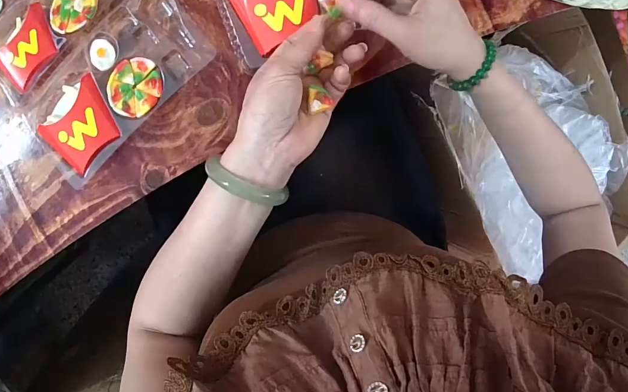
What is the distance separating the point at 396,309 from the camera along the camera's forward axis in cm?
21.2

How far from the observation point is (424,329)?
202mm

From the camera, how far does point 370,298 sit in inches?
8.63

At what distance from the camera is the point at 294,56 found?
0.257 metres

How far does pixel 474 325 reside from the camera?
200 mm

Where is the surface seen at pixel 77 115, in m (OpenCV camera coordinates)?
(-0.227, -0.077, 0.289)

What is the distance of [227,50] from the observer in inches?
12.82

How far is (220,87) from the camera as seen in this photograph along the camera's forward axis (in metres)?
0.337

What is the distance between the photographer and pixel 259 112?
10.10 inches

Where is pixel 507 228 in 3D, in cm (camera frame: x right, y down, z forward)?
(32.8, 5.5, 55.7)

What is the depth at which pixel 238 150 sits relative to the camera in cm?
26.6

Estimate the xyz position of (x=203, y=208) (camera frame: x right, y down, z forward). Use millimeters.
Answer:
(-89, 10, 284)

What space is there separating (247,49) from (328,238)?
0.760 feet
